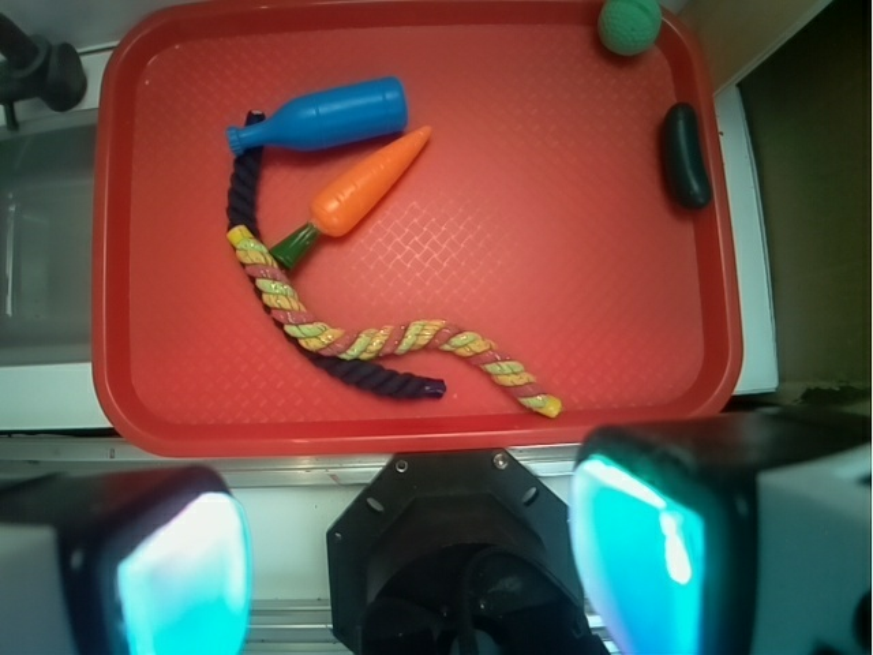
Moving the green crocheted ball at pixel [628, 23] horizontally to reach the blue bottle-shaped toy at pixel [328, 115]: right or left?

Left

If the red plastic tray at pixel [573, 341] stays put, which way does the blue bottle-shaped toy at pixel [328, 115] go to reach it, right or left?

Right

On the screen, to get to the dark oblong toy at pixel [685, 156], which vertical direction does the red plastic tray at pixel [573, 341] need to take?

Up

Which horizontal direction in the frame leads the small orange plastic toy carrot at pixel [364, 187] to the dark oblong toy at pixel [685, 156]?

Right

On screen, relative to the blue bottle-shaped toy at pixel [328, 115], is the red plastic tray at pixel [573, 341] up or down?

Down

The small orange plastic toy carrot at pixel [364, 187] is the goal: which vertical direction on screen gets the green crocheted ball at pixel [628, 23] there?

Down

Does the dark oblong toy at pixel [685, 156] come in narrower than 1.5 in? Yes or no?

Yes

